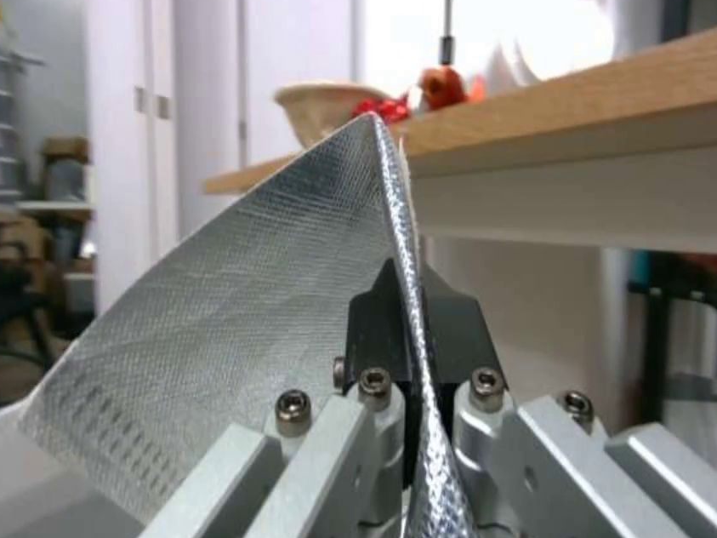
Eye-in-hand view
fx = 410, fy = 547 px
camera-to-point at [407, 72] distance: 129 cm
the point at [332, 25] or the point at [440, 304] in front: The point at [440, 304]
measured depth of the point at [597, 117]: 18 cm
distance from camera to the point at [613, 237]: 26 cm
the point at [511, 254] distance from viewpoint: 100 cm
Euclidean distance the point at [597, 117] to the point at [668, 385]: 91 cm
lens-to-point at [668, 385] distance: 85 cm
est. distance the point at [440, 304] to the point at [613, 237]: 20 cm
